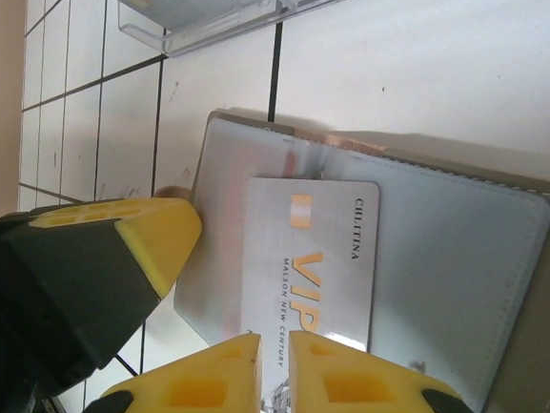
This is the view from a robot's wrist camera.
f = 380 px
depth check: the open holder at column 478, row 257 vs the spot at pixel column 181, row 288, which is farther
=> The spot at pixel column 181, row 288 is farther.
Less than 10 centimetres between the lens and the spot at pixel column 220, row 127?
=> no
How far away does the silver VIP card at column 311, row 266 sit from the point where this was shot?
=> Maybe 12.4 centimetres.
How far is the spot at pixel column 300, row 161 from me, looking through this camera?
=> It's roughly 12.8 centimetres from the lens.
